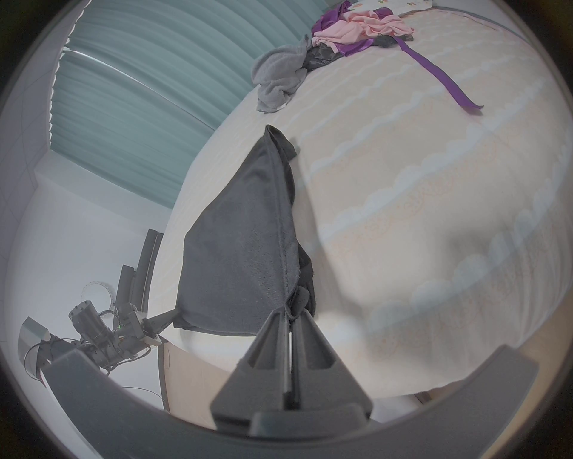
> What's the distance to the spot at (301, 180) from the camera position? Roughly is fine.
It's roughly 7 inches from the lens.
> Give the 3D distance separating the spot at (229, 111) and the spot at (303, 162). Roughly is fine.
roughly 65 inches
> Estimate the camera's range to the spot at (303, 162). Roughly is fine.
Approximately 7 inches.
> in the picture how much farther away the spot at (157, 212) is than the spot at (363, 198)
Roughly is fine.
75 inches more distance.
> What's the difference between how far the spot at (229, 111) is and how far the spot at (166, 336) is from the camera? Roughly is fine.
My estimate is 36 inches.
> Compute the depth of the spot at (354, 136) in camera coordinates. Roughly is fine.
Approximately 6 inches.
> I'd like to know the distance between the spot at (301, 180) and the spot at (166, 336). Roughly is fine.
I'd say 22 inches.
